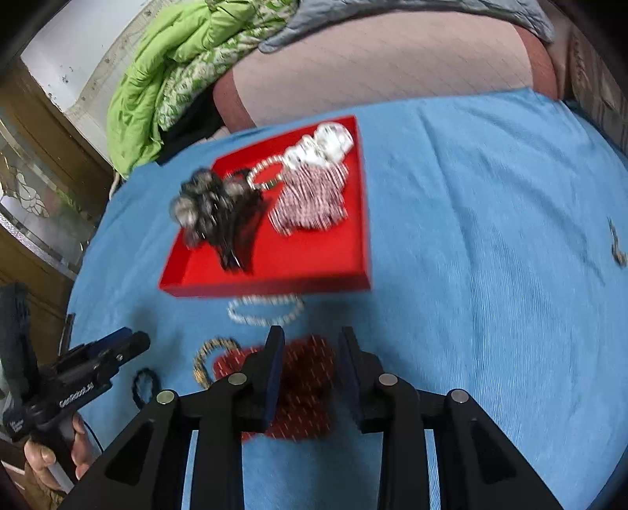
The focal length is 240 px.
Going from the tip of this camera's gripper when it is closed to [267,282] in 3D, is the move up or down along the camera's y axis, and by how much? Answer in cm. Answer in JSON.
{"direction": "up", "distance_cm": 2.7}

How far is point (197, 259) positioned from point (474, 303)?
0.304 metres

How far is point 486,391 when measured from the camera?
0.116 m

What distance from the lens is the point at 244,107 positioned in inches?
16.58

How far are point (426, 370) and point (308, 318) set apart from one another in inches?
4.01

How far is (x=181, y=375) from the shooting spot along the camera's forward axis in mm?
211

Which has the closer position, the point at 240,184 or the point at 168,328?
the point at 168,328

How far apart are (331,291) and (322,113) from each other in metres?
0.385

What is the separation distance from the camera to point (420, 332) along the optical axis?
0.515 ft

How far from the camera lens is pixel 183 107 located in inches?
17.42

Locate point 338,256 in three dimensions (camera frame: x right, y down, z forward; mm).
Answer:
(26, -13, 213)

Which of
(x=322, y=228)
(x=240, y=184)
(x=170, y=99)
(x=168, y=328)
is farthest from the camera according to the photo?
(x=170, y=99)

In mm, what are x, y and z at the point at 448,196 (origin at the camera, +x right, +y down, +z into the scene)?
(136, -73, 199)

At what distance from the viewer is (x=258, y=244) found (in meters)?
0.256

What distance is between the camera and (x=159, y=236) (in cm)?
36.2

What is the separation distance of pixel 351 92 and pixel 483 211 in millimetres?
349

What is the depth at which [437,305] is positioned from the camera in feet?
0.530

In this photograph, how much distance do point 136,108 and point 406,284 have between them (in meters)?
0.772

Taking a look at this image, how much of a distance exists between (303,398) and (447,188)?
0.746 feet

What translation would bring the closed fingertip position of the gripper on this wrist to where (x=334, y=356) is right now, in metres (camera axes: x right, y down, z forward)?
(0.017, 0.023, 0.032)

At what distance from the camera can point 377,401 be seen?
71 millimetres

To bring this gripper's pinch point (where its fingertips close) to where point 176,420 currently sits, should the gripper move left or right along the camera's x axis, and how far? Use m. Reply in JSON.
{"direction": "left", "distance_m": 0.044}

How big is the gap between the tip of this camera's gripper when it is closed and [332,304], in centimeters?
6.8

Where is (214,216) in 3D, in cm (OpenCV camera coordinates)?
(-11.3, -6.5, 26.7)

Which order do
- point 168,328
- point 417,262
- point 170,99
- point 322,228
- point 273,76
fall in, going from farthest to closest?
1. point 170,99
2. point 273,76
3. point 168,328
4. point 322,228
5. point 417,262

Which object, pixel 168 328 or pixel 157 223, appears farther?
pixel 157 223
